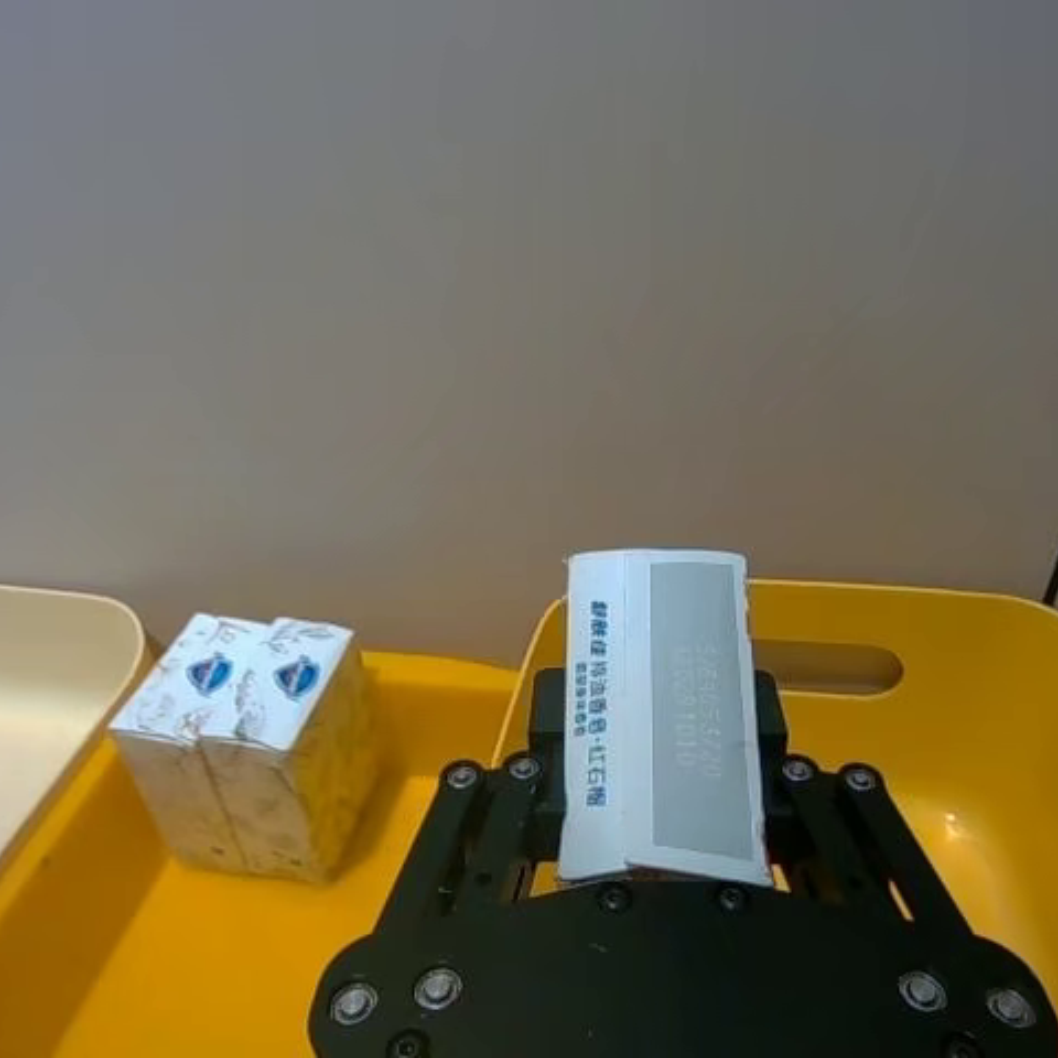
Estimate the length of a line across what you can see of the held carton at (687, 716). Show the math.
Real span ≈ 3.2 cm
Opposite edges: (566, 713), (755, 718)
Span in pixels = √((755 − 566)² + (718 − 713)²) = 189 px
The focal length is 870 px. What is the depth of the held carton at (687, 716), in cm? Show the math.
Depth = focal length × real span / span in pixels = 870 × 3.2 / 189 = 14.7 cm
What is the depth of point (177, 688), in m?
0.325
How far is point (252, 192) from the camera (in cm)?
27.2
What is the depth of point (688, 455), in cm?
30.7
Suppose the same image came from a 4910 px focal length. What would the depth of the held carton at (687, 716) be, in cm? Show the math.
Depth = focal length × real span / span in pixels = 4910 × 3.2 / 189 = 83.1 cm
